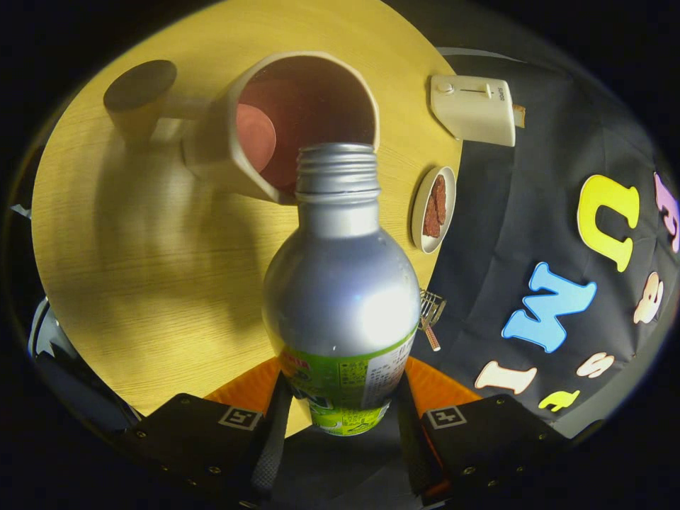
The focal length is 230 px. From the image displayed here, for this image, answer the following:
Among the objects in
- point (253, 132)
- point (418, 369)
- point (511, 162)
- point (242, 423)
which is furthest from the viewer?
point (511, 162)

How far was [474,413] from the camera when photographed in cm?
5.8

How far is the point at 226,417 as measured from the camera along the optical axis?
0.06 m

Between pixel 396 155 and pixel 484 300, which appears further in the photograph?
pixel 484 300

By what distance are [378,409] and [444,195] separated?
0.50 m

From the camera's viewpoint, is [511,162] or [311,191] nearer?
[311,191]

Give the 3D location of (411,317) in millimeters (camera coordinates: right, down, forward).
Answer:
(26, 27, 81)

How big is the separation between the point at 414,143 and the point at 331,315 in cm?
42.2

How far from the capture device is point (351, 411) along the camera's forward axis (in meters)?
0.10

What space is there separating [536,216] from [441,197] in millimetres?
407

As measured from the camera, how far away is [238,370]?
0.779 feet

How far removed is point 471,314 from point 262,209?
0.79m

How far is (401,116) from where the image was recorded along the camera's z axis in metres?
0.32

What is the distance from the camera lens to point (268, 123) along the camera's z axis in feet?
0.56

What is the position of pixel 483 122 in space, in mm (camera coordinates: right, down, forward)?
(275, -304, 314)

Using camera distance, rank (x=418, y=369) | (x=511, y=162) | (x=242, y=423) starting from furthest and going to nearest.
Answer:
(x=511, y=162) → (x=418, y=369) → (x=242, y=423)

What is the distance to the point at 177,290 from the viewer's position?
0.557ft

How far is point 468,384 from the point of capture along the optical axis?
2.302 feet

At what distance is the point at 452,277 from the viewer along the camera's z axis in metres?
0.74

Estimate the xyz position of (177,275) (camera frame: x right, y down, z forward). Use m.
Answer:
(-0.143, 0.019, 0.167)

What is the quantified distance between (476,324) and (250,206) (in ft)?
2.70

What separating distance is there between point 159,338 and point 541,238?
91.4 centimetres

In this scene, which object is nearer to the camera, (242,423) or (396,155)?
(242,423)
